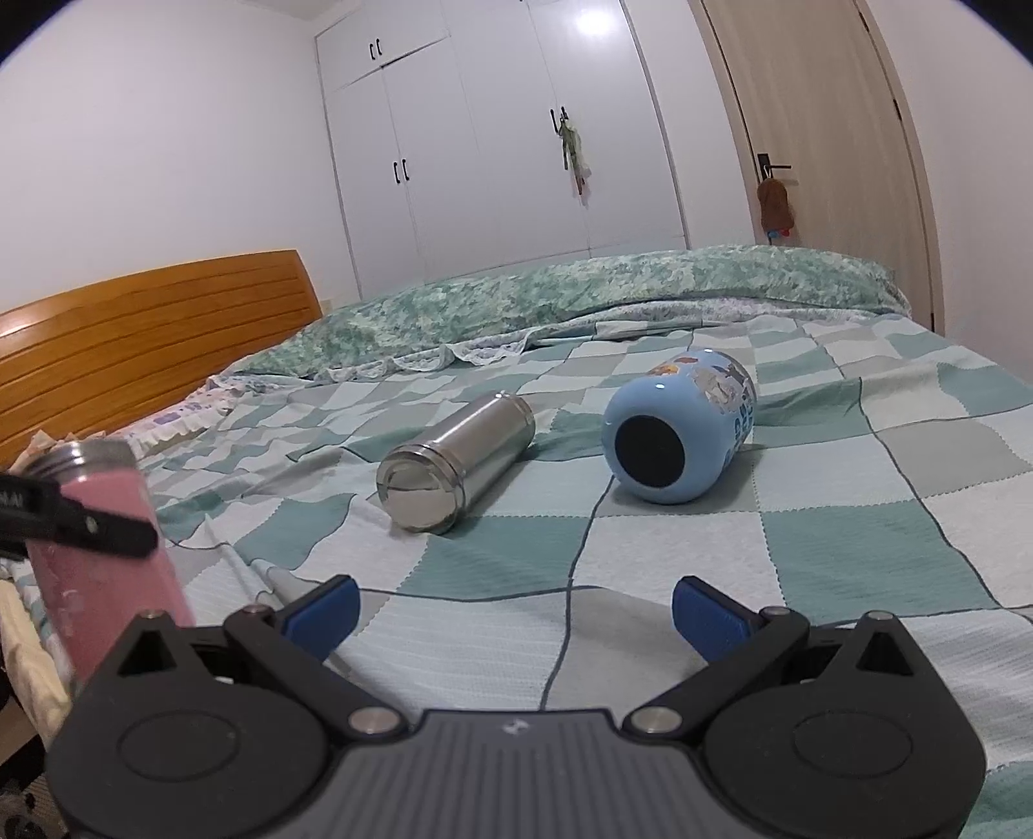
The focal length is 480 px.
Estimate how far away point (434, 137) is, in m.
1.931
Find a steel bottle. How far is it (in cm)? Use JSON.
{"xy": [452, 462], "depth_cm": 30.1}
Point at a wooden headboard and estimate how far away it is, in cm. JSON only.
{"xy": [149, 330], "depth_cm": 123.6}
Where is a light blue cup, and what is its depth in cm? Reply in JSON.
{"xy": [678, 433], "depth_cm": 25.4}
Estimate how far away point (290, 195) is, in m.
1.915
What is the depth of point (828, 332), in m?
0.599
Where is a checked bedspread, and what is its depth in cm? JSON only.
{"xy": [840, 549], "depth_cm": 18.8}
